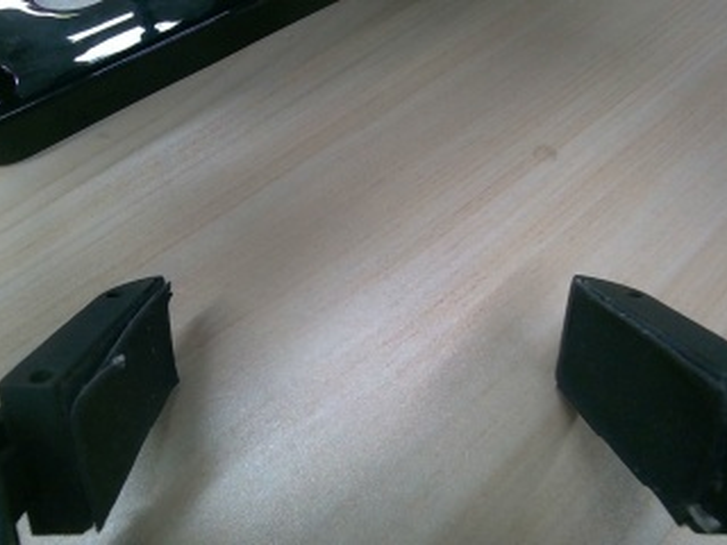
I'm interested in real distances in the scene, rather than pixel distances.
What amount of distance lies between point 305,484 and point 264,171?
0.249 ft

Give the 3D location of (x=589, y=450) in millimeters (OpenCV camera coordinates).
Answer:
(44, 35, 100)

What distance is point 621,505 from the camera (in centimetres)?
9.6

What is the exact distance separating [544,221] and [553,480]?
0.198 feet

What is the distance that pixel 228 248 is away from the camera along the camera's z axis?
4.51 inches

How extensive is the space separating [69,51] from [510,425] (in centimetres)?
14.1

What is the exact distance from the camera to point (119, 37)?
0.13 meters

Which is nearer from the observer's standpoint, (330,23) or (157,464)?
(157,464)

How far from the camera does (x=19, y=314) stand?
10.2 cm

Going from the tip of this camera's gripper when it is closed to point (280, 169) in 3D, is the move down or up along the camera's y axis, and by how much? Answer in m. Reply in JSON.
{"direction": "up", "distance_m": 0.034}

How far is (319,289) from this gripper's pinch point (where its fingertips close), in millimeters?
10

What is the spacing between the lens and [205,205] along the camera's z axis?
0.393ft

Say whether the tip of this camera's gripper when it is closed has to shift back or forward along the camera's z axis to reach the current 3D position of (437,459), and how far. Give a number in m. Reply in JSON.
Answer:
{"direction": "back", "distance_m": 0.017}

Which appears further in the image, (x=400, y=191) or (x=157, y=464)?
(x=400, y=191)

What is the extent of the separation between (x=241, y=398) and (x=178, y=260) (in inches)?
1.44

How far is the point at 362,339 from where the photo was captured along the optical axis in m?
0.11

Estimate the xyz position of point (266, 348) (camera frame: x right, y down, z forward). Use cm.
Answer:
(-2.1, 1.6, 10.4)

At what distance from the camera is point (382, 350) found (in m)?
0.11

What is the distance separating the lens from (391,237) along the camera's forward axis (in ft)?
0.39

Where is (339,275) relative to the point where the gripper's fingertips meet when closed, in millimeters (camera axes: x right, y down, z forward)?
(-5, -7, 0)

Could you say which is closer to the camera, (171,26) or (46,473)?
(46,473)

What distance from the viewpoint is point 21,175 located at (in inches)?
4.69

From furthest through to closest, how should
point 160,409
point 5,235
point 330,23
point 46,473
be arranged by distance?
point 330,23
point 5,235
point 160,409
point 46,473

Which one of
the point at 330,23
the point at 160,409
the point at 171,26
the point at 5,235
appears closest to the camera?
the point at 160,409

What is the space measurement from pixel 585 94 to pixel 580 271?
0.201 feet

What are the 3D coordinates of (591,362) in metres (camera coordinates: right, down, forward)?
(0.037, 0.015, 0.084)

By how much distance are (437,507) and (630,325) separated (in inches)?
1.85
